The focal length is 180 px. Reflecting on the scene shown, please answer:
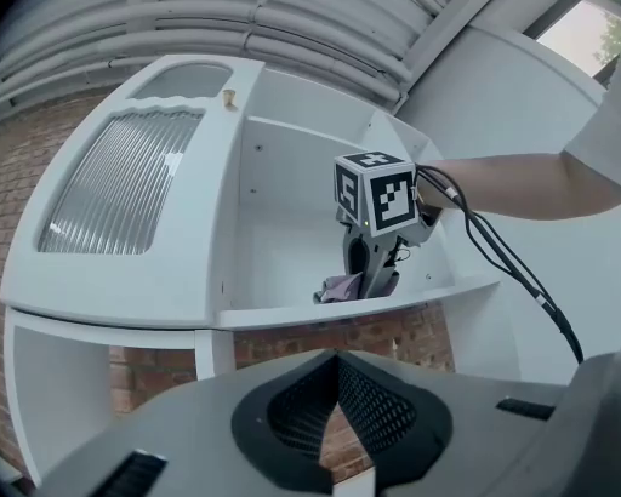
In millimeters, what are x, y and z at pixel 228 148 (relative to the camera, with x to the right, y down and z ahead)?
(-108, -128, 217)

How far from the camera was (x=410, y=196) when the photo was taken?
0.17 m

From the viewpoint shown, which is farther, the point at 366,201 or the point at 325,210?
the point at 325,210

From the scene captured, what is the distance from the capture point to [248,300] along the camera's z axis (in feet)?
1.29

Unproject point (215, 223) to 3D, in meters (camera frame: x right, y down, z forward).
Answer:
(-0.094, -0.025, 0.174)

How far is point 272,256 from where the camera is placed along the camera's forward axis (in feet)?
1.50

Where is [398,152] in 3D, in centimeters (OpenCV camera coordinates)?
(24.2, -28.0, 45.1)

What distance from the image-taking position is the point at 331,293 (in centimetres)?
24.0

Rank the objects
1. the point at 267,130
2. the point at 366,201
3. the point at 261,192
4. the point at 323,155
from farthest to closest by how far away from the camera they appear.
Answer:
the point at 261,192 → the point at 323,155 → the point at 267,130 → the point at 366,201

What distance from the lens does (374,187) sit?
0.15 m

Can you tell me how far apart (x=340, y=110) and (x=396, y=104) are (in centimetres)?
86.5

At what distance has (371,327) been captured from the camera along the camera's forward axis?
0.53 meters

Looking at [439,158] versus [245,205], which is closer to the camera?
[245,205]

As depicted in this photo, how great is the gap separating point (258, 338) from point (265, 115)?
66.5 cm

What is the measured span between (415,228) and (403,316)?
541mm

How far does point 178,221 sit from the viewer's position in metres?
0.16

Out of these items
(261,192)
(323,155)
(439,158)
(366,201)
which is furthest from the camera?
(439,158)

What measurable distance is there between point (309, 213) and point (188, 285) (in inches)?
17.13

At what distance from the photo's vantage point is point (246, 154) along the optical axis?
0.35m

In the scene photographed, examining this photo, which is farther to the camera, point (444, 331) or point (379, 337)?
point (444, 331)

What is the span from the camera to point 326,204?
1.716 ft

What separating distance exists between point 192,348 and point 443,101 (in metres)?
1.52

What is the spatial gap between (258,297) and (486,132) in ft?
4.01
